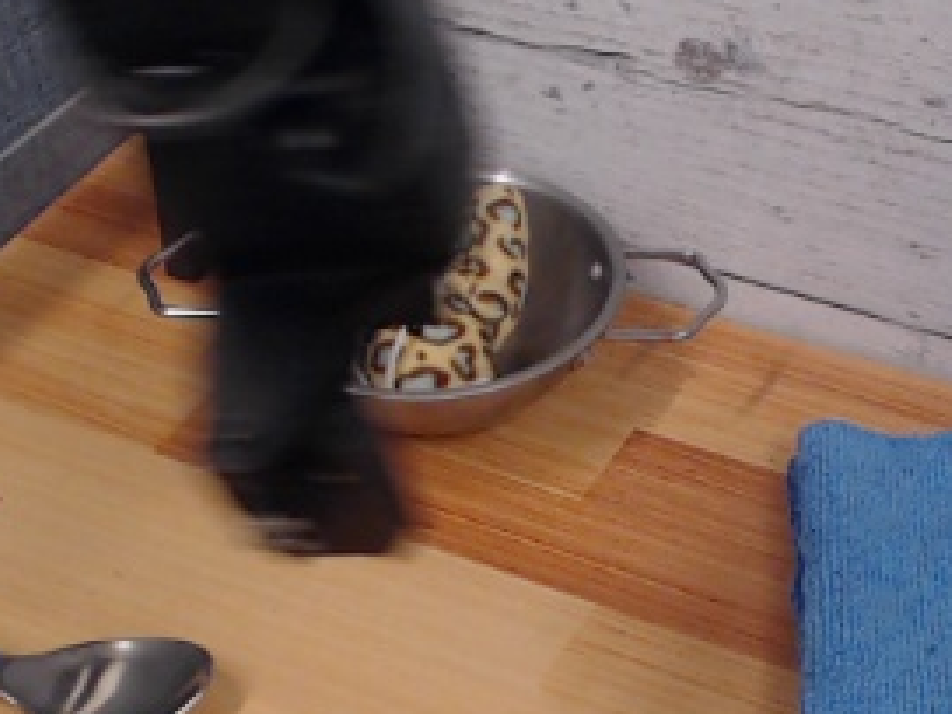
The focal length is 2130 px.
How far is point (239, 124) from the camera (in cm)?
32.5
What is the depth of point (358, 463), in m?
0.36
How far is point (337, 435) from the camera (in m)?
0.35
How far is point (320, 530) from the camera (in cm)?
39.8
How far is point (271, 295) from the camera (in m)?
0.35
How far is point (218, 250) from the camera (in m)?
0.35
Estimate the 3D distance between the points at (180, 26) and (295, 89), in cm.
1.9
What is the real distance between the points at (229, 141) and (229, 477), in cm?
6.1
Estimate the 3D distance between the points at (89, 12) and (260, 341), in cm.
6.0
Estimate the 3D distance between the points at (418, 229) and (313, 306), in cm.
2.1
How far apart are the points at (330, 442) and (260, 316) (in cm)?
2.3
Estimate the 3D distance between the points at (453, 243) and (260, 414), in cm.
4.3
